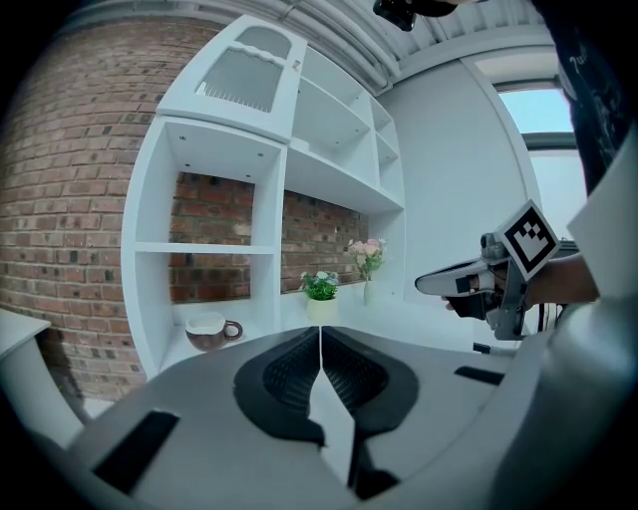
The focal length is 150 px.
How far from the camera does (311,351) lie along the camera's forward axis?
0.313ft

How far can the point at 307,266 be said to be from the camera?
2.433 ft

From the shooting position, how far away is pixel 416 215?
2.291 ft

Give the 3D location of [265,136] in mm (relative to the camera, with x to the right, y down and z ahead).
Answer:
(-118, -263, 273)

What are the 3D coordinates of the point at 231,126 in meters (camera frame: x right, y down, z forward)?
(-0.177, -0.264, 0.225)

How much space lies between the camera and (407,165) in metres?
0.71

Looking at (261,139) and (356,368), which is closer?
(356,368)

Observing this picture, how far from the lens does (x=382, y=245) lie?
0.59m

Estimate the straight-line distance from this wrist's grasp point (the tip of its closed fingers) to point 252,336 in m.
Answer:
0.36

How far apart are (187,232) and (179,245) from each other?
318 millimetres

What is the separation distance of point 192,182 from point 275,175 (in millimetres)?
368

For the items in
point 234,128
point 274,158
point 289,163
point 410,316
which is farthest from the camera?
point 410,316

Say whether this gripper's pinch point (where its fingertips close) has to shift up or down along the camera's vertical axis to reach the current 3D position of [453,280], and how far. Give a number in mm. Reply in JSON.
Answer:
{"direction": "up", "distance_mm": 24}

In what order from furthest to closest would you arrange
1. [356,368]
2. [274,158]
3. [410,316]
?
1. [410,316]
2. [274,158]
3. [356,368]

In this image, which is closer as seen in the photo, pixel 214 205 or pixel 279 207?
pixel 279 207

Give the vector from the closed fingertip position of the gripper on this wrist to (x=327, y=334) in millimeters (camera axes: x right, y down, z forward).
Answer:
(-2, 1, -14)

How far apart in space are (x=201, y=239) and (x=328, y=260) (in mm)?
606

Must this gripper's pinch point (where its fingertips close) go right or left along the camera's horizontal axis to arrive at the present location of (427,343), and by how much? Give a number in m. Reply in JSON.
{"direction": "right", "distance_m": 0.307}

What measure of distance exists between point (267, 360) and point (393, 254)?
0.86 metres

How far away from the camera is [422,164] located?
652 millimetres

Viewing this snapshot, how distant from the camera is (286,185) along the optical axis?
539 mm

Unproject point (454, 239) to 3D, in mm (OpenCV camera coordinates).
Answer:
(641, -73, 571)

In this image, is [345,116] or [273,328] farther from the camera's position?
[345,116]

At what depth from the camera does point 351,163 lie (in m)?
0.65

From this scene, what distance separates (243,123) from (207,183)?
0.33 m

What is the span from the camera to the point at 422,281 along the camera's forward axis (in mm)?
171

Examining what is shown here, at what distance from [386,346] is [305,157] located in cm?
43.0
